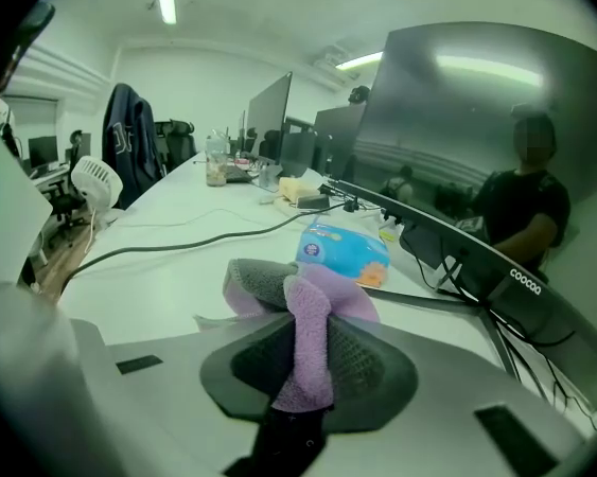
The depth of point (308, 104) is 3738 mm.
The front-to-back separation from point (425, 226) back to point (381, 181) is 54 mm.
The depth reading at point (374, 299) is 207 mm.
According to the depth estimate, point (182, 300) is 163 mm from the camera.
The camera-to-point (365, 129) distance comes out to 242 mm.
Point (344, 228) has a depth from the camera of 263 mm.
